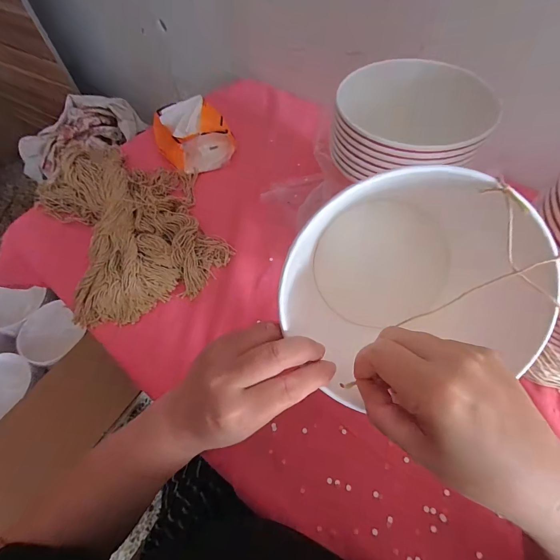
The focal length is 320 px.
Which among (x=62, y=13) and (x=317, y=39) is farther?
(x=62, y=13)

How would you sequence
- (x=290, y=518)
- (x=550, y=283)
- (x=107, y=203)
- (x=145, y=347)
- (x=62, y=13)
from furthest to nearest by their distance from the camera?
(x=62, y=13), (x=107, y=203), (x=145, y=347), (x=290, y=518), (x=550, y=283)

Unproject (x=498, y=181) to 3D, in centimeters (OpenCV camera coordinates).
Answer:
(12.0, -5.4, 17.3)

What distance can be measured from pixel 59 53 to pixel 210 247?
1.182 metres

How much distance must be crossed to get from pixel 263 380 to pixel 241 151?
48.2cm

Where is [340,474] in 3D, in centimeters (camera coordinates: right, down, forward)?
(6.1, 19.8, 32.3)

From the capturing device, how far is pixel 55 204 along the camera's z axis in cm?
52.8

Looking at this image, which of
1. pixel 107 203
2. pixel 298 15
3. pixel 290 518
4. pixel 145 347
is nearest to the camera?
pixel 290 518

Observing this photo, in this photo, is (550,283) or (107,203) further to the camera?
(107,203)

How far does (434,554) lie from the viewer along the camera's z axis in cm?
28.8

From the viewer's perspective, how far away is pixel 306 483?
32.1 centimetres

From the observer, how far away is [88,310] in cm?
42.3

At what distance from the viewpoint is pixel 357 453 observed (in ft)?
1.086

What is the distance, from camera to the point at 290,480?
12.72 inches

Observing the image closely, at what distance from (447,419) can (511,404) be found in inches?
1.42

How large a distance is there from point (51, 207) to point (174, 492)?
499 mm

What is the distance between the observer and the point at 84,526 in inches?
10.17

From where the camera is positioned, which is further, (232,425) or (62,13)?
(62,13)

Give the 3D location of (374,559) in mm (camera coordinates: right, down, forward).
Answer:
(86, 254, 288)

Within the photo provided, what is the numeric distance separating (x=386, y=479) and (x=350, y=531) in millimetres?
58

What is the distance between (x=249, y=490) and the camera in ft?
1.064

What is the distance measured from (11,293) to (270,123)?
2.695 ft

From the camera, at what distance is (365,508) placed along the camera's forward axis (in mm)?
308
